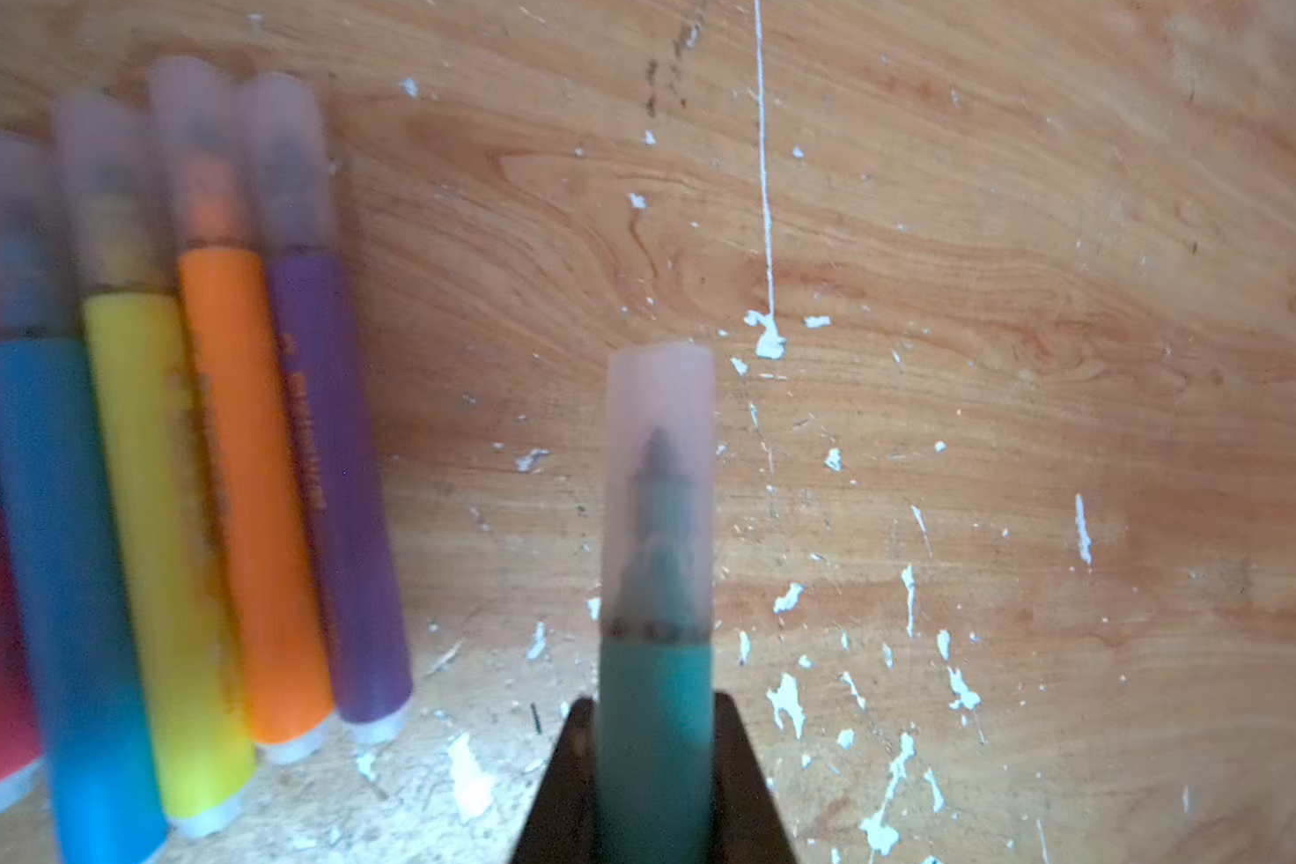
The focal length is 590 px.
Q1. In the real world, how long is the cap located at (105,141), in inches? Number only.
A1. 1.4

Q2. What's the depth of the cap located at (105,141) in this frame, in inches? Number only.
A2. 4.5

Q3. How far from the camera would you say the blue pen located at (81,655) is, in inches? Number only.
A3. 4.2

